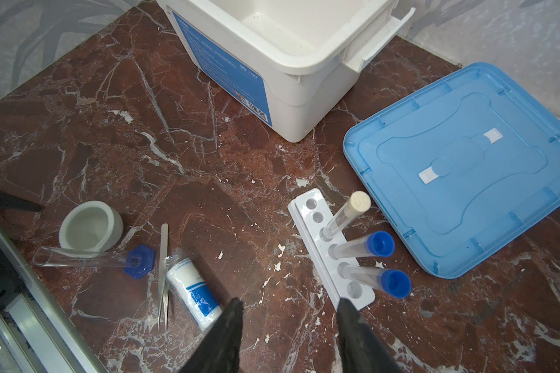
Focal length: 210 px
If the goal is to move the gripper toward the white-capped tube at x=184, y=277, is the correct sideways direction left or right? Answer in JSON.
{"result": "left"}
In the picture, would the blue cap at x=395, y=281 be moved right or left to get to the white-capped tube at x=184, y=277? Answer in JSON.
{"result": "left"}
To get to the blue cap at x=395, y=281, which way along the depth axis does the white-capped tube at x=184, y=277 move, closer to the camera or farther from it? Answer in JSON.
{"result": "closer"}
